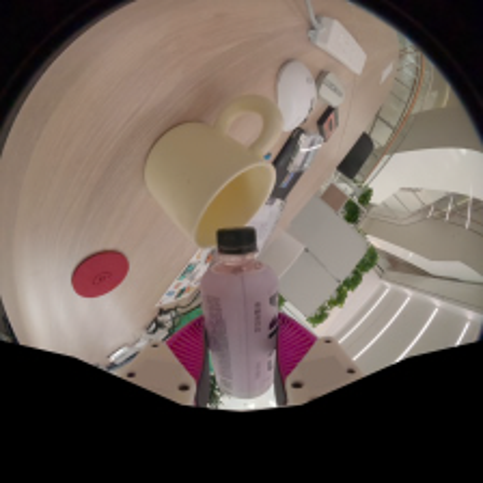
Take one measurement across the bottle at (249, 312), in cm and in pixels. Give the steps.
Physical span ≈ 4.6 cm
Endpoints: (203, 312), (277, 312)
Apparent span = 277 − 203 = 74 px
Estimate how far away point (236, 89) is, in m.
0.147
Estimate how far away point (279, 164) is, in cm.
33.0
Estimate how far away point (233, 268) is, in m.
0.111
